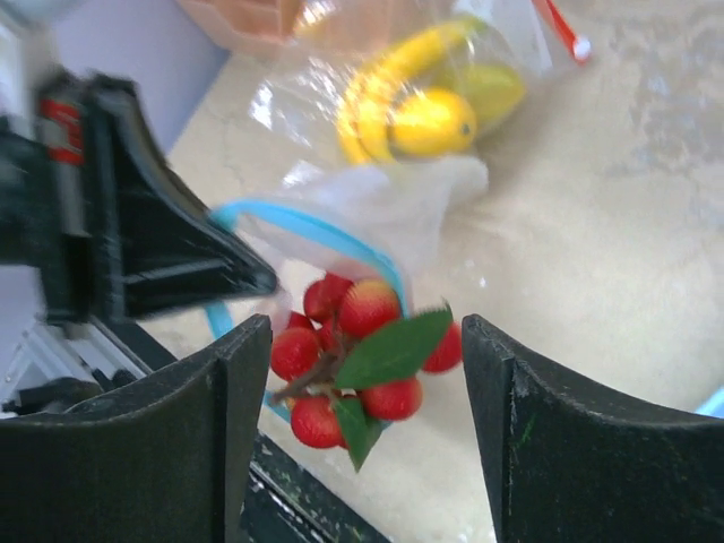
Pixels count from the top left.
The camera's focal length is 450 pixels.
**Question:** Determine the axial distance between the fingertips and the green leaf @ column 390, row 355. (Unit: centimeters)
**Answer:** 3.9 cm.

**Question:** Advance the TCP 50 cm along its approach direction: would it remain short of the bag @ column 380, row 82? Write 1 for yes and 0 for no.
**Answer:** 0

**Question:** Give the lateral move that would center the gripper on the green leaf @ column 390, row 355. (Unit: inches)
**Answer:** Right by 0.5 in.

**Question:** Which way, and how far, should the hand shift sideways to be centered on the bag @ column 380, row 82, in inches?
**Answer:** Right by 0.4 in.

